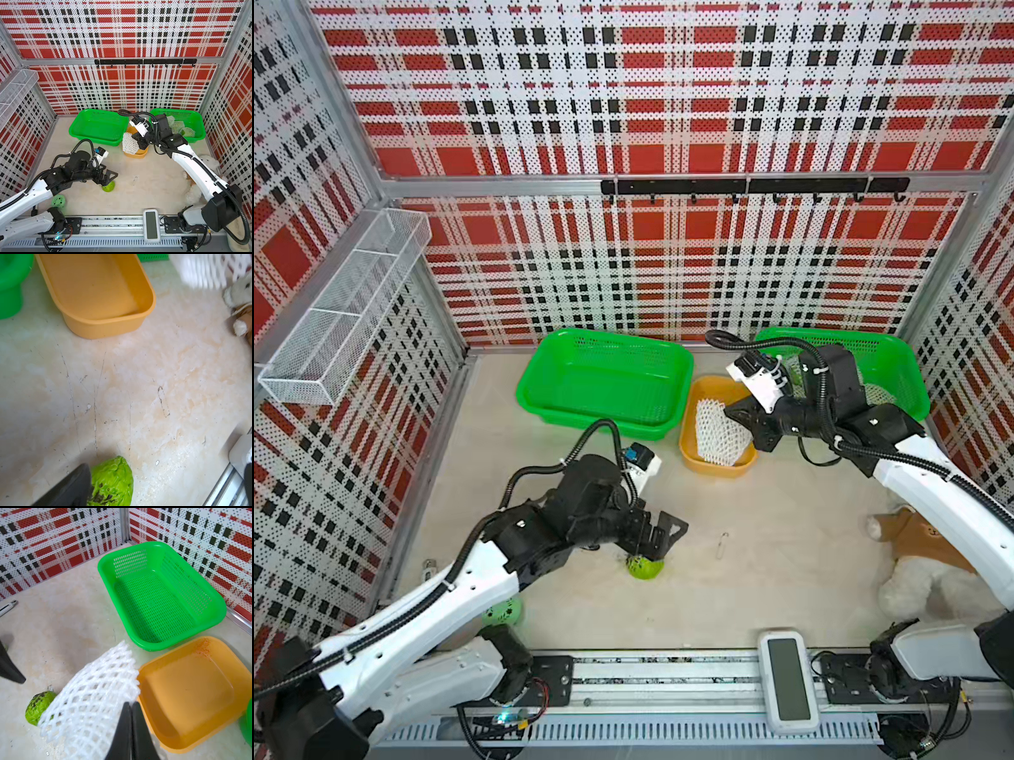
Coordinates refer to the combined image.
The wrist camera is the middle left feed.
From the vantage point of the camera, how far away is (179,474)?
10.30 inches

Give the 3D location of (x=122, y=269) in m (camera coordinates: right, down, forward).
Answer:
(-0.004, -0.222, 0.358)

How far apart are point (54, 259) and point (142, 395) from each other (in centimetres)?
29.0

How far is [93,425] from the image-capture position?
0.879 feet

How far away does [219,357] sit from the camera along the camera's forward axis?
359mm

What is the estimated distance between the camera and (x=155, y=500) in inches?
9.64

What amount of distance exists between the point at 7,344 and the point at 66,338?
0.248ft

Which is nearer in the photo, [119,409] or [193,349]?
[119,409]

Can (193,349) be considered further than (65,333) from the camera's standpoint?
Yes

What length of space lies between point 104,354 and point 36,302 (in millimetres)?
135

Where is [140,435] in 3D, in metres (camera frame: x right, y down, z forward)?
(0.026, 0.089, 0.273)

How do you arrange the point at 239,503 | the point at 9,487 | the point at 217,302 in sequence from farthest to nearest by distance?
the point at 217,302 > the point at 239,503 > the point at 9,487

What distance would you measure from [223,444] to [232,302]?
0.39m

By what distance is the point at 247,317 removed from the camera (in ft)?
1.18

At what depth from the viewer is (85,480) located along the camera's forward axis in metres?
0.10

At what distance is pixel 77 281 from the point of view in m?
0.34

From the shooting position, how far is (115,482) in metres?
0.19
